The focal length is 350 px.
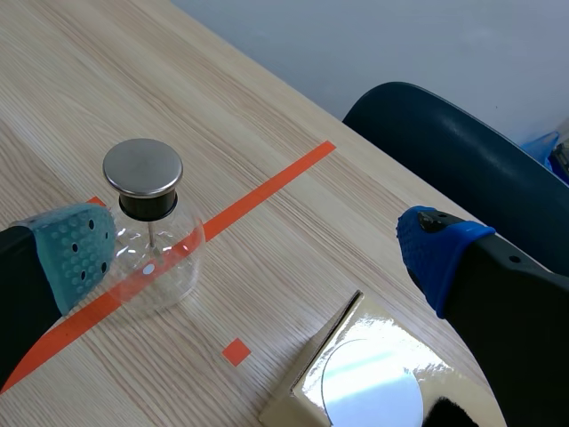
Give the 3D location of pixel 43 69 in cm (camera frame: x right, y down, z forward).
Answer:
(-34.3, -19.7, 47.7)

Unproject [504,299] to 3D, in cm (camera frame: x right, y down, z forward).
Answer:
(4.5, 1.9, 7.3)

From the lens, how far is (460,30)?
3.636ft

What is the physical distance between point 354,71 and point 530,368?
3.899ft

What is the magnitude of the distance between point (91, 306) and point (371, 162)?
414 millimetres

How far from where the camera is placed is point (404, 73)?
3.866 feet

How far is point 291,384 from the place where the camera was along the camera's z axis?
22.4cm

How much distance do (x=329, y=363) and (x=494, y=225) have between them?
0.430 metres

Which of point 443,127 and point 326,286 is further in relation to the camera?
point 443,127

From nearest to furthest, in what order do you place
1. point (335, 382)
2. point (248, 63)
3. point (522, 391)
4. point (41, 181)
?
point (522, 391) → point (335, 382) → point (41, 181) → point (248, 63)

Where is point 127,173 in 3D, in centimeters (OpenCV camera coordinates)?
(-10.2, -2.4, 21.9)

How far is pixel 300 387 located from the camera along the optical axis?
217mm

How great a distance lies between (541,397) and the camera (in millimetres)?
65

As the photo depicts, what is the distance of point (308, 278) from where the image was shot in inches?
15.14

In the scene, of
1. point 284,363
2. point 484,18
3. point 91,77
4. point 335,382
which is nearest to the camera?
point 335,382

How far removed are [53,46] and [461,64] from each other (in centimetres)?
120.8

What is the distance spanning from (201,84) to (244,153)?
16.0cm

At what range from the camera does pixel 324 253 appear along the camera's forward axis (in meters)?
0.412

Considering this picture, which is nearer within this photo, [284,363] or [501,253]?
[501,253]

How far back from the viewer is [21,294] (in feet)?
0.259

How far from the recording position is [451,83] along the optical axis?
4.120 ft

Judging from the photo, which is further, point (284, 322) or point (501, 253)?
point (284, 322)

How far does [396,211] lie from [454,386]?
0.276m
